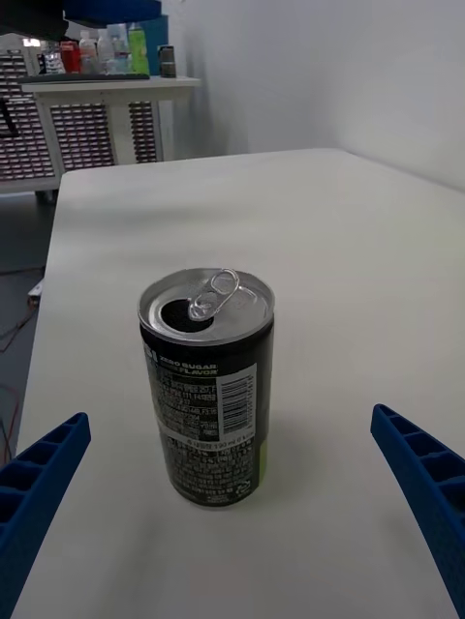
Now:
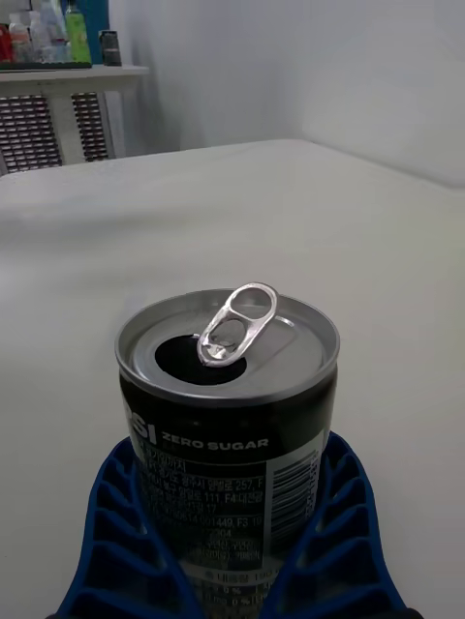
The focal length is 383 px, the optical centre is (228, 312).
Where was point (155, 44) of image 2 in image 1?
[208, 57]
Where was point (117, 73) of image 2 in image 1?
[171, 85]
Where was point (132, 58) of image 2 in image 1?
[187, 70]
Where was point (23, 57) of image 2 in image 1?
[90, 69]
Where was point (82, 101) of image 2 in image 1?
[138, 109]
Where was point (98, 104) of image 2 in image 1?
[151, 112]
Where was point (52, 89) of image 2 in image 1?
[112, 98]
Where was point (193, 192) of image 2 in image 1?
[230, 193]
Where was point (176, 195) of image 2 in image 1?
[215, 195]
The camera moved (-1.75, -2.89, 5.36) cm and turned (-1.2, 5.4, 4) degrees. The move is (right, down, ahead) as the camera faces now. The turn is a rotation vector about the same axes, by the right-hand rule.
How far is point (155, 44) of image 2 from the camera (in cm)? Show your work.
In image 1: (208, 57)
Lens distortion: too large to triangulate
Estimated depth ~ 149.1 cm
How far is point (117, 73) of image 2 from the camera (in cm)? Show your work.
In image 1: (171, 85)
Lens distortion: small
Without the rotation = (171, 85) rotated by (1.2, -5.4, -4) degrees = (116, 75)
Shift in y = 75 - 73 = 2 px, too small to triangulate
Estimated depth ~ 134.8 cm
